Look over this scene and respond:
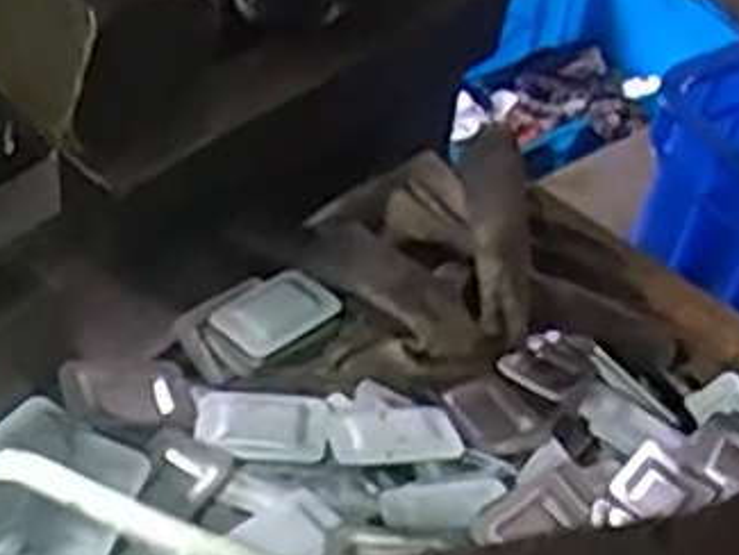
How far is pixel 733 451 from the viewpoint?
44.5 centimetres

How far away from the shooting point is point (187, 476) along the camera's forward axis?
40.5 centimetres

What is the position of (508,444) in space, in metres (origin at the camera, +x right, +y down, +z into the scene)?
(0.042, 0.051, 0.425)

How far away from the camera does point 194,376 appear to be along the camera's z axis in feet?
1.428

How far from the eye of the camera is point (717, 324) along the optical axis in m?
0.500

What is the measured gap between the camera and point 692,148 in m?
0.682

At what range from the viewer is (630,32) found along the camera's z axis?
5.928 feet

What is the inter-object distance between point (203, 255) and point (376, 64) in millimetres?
100

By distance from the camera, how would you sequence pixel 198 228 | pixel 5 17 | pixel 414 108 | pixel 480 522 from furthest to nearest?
1. pixel 414 108
2. pixel 198 228
3. pixel 480 522
4. pixel 5 17

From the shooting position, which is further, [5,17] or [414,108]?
[414,108]

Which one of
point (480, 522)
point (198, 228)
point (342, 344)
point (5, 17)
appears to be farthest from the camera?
point (198, 228)

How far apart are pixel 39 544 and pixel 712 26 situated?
146.1 centimetres

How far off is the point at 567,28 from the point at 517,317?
1.439 metres

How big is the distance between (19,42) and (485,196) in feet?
0.817

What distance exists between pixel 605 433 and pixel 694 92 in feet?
0.951

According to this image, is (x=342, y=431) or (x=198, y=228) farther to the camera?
(x=198, y=228)

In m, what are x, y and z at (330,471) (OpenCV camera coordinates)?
(-0.011, 0.058, 0.408)

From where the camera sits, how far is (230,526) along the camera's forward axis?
0.395m

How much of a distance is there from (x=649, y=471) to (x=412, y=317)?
0.089 meters

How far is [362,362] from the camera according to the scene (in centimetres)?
43.3

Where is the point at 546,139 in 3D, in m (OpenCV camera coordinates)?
(0.193, -0.150, 1.524)

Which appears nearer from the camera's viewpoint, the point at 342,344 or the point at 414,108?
the point at 342,344

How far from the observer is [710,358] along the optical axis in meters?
0.490
